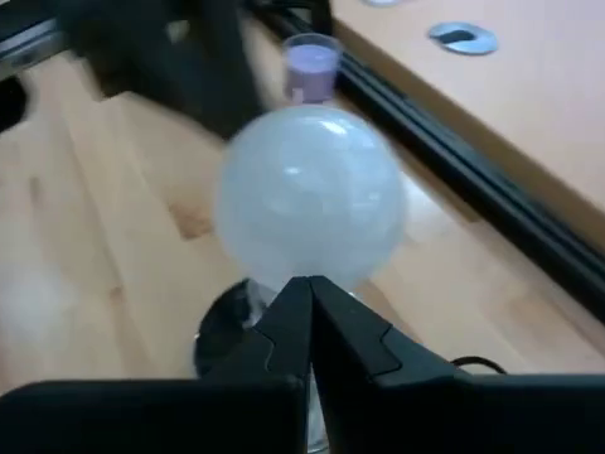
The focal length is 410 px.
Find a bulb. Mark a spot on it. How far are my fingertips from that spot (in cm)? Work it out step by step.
Where the fingertips would meet: pixel (322, 298), depth ≈ 10.9 cm
Bulb: pixel (309, 196), depth ≈ 12.0 cm
Ahead = object depth − fingertip depth = 12.0 − 10.9 = 1.1 cm
Right of the fingertips ≈ -0.3 cm
Down from the fingertips ≈ -2.8 cm
Straight-line distance = √(ahead² + right² + down²) = √(1.1² + (-0.3)² + (-2.8)²) = 3.0 cm
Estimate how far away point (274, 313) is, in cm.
8.3
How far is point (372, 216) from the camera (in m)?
0.125
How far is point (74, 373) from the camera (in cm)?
21.4
